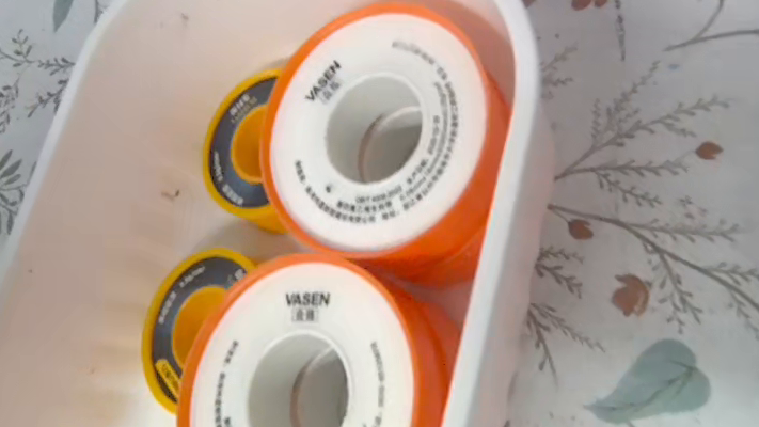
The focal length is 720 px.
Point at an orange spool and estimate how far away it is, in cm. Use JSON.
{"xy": [385, 109], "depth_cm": 21.4}
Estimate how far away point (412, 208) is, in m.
0.19
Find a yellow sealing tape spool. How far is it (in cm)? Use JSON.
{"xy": [236, 136], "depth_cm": 26.6}
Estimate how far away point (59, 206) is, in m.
0.23
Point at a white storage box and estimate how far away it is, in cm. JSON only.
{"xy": [58, 425], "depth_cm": 24.3}
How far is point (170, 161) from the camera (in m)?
0.27
